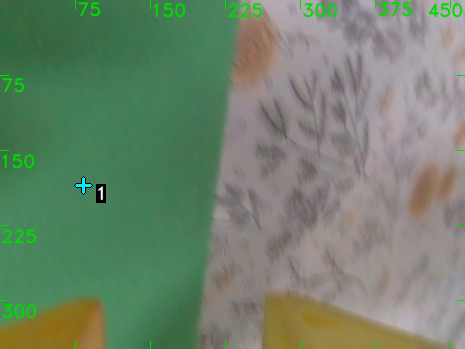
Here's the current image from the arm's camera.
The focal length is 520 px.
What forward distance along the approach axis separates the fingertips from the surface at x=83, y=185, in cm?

5.3 cm

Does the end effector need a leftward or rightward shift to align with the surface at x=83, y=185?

left

